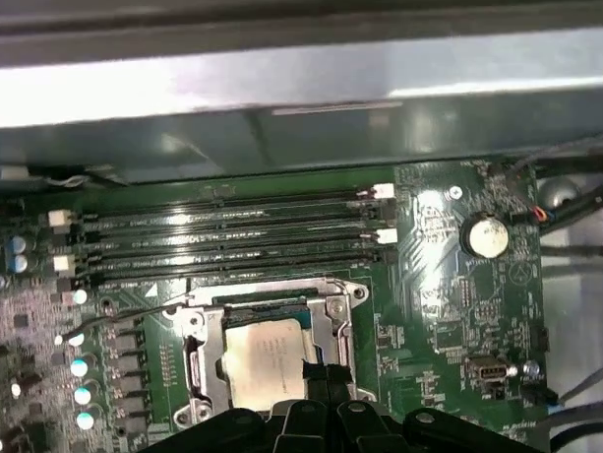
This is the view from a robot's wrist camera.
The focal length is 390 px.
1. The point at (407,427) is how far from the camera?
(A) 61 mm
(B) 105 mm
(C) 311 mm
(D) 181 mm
(B) 105 mm
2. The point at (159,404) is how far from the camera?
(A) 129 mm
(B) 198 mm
(B) 198 mm
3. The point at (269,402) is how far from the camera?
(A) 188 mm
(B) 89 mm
(A) 188 mm
